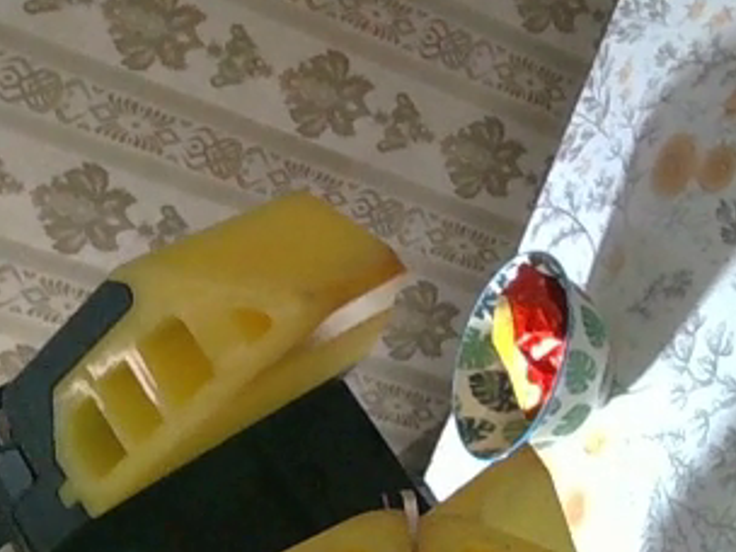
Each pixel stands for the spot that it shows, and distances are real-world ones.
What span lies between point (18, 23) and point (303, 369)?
57.9 centimetres

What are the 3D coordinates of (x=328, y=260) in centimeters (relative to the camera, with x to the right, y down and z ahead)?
(-0.5, -0.2, 12.5)

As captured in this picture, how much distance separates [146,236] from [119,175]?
0.048 metres

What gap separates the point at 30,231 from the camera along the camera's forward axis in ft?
2.230

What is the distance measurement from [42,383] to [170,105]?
0.557 metres

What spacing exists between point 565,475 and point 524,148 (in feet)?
0.989

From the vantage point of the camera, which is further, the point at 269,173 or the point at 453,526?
the point at 269,173

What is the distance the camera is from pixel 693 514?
443 millimetres

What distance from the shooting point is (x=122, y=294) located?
5.33 inches

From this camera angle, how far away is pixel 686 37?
0.563 m

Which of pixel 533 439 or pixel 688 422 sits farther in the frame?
pixel 533 439

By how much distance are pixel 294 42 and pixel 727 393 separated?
40.4 centimetres

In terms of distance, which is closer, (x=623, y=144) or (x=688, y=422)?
(x=688, y=422)

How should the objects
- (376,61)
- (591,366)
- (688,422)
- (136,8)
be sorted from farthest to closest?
(376,61) > (136,8) > (591,366) > (688,422)

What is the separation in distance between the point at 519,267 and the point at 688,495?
0.159 m

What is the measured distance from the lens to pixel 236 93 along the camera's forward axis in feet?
2.265

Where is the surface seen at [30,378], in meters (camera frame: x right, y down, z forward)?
(-0.053, 0.016, 0.152)

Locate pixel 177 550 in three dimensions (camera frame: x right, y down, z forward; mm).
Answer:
(-33, 48, 170)

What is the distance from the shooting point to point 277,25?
0.686 m

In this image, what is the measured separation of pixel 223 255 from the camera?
0.129 meters

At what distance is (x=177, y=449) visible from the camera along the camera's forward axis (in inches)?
5.51

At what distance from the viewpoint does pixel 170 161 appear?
69.1 cm

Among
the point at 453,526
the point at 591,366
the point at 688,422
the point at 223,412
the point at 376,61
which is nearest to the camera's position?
the point at 453,526
